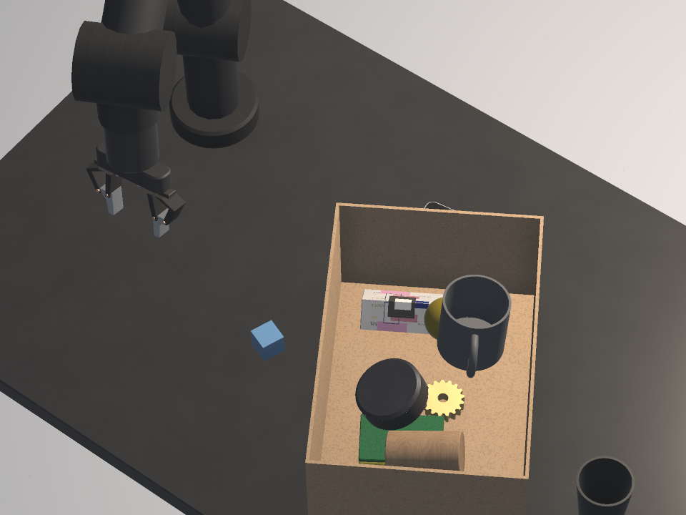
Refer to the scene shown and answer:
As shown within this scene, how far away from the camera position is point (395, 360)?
3.039 meters

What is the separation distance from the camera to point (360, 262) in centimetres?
321.8

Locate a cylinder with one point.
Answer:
[426, 449]

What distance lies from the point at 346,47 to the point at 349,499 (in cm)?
78.8

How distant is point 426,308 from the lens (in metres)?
3.136

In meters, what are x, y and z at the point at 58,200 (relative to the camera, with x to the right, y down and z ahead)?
(-0.382, -0.076, 3.346)

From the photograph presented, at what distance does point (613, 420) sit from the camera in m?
3.131

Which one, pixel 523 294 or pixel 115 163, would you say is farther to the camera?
pixel 523 294

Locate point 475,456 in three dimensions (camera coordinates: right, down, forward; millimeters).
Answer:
(165, 247, 3100)

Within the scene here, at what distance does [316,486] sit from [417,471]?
0.428 ft

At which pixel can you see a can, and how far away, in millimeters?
[391, 394], 3016 millimeters

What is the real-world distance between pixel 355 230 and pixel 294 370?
0.195 meters

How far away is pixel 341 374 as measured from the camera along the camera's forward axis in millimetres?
3174

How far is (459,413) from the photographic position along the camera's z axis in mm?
3131

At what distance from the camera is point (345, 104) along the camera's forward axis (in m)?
3.436

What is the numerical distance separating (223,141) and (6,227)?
31.5 centimetres

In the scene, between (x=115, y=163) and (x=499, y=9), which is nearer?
(x=115, y=163)

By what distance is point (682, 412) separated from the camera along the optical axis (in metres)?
3.136

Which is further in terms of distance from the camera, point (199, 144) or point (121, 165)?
point (199, 144)
